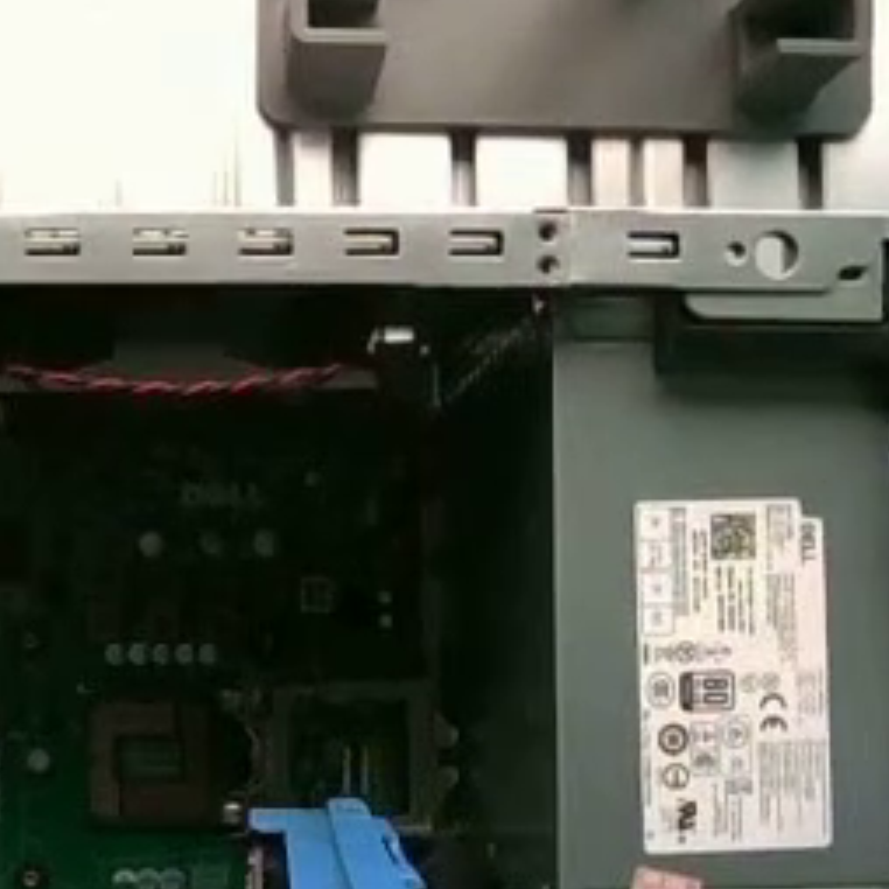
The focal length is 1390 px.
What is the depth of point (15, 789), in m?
0.440
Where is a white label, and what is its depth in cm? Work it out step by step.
Location: (736, 712)
Edge pixels: (728, 501), (738, 847)
Span in pixels = √((738 - 728)² + (847 - 501)²) = 346 px
Real span ≈ 7.7 cm
Depth = focal length · real span / span in pixels = 1390 · 7.7 / 346 = 30.9 cm
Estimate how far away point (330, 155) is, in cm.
46.4
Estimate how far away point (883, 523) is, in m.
0.307
